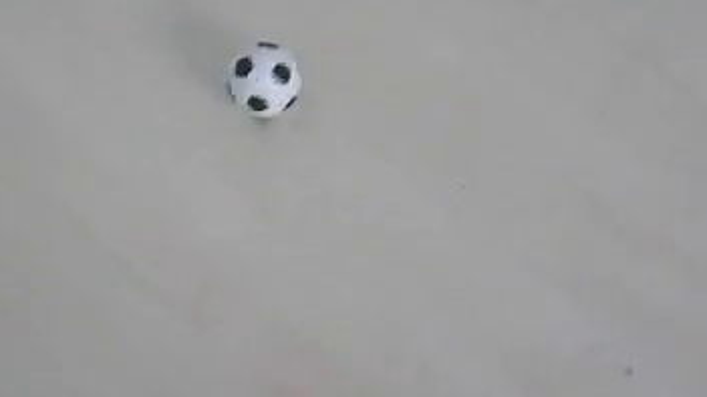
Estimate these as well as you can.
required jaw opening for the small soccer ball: 3 centimetres
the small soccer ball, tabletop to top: 3 centimetres
